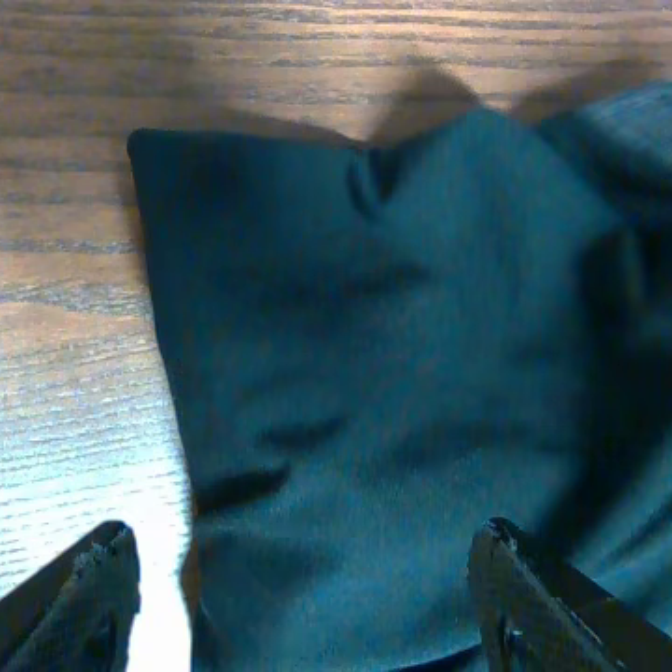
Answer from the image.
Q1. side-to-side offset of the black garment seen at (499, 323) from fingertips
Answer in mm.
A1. right: 69 mm

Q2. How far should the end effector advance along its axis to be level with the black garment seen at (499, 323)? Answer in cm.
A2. 12.7 cm

